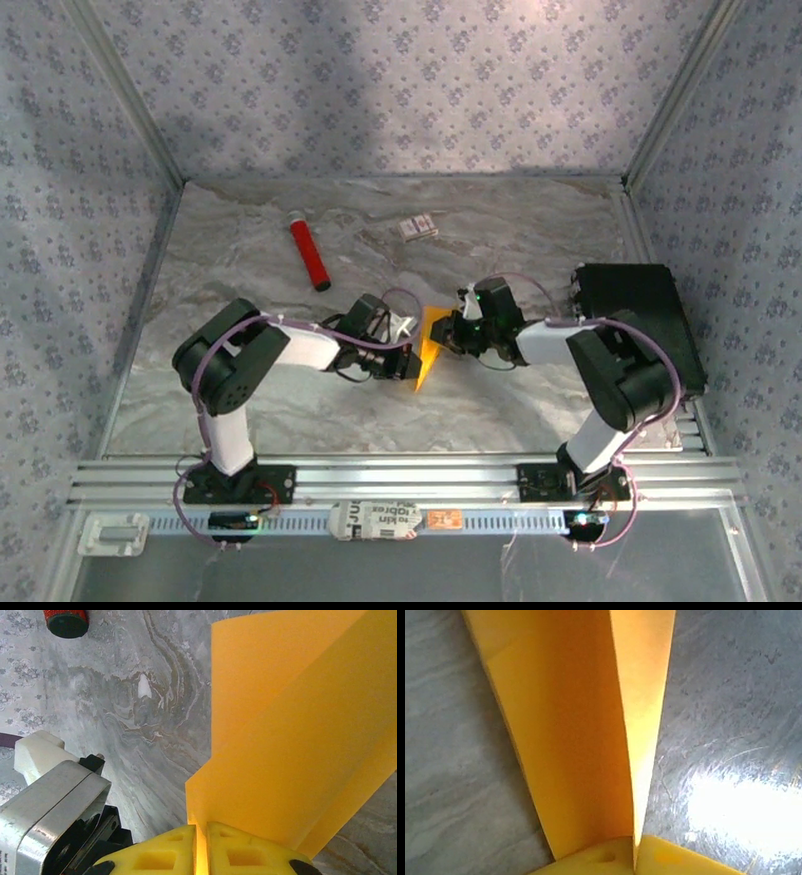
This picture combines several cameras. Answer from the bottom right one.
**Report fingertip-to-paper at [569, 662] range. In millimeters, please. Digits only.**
49

